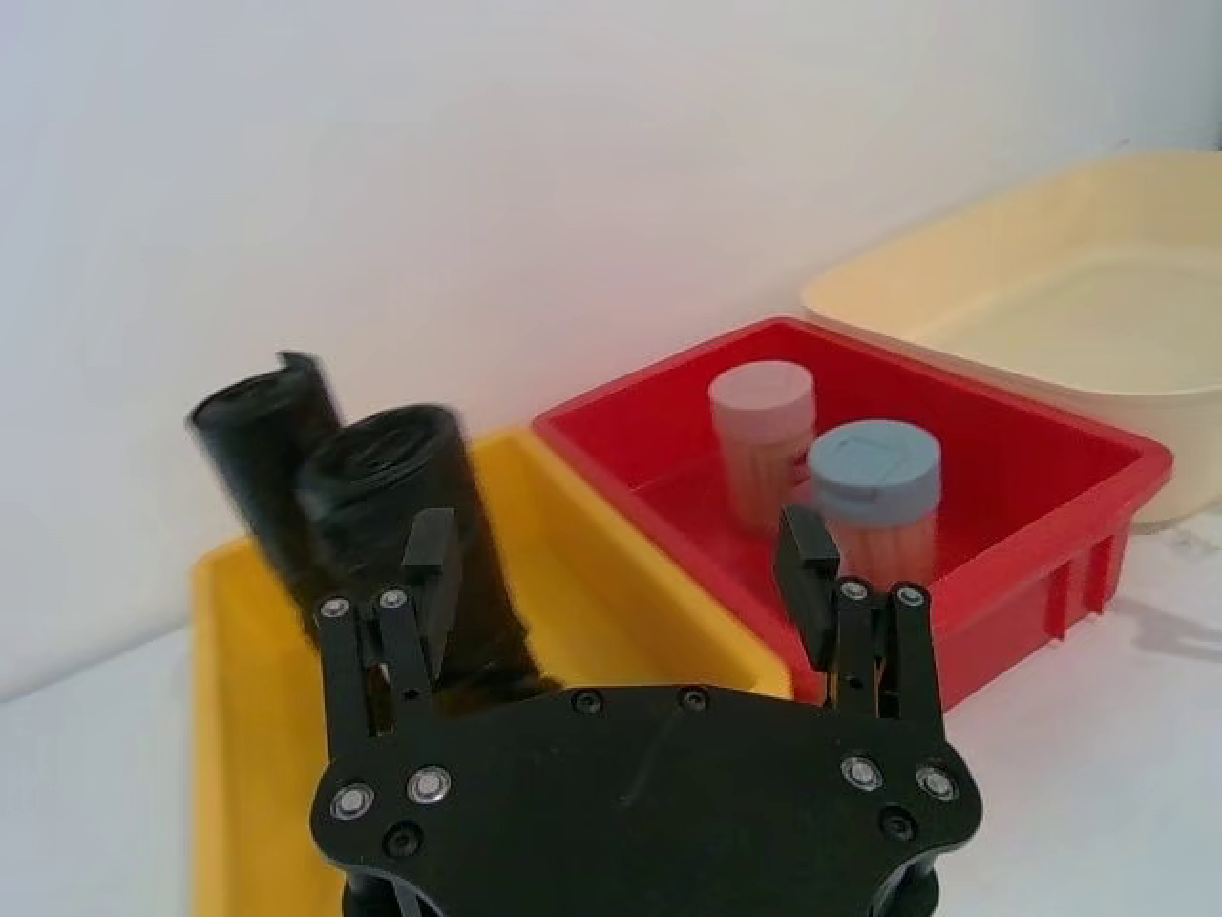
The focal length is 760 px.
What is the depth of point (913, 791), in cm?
9.9
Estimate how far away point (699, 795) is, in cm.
9.8
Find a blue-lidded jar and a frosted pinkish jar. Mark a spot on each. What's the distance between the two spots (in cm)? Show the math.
Blue-lidded jar: at (875, 491), depth ≈ 28.3 cm
Frosted pinkish jar: at (760, 440), depth ≈ 36.4 cm
Offset in the image plane ≈ 3.5 cm
Depth offset = 36.4 - 28.3 = 8.1 cm
Distance = sqrt(offset in the image plane^2 + depth offset^2) = sqrt(3.5^2 + 8.1^2) = 8.8 cm
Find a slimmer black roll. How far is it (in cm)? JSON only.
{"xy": [258, 447], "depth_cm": 25.8}
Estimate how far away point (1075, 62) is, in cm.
60.1
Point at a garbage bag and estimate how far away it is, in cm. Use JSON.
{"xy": [380, 469], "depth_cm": 20.5}
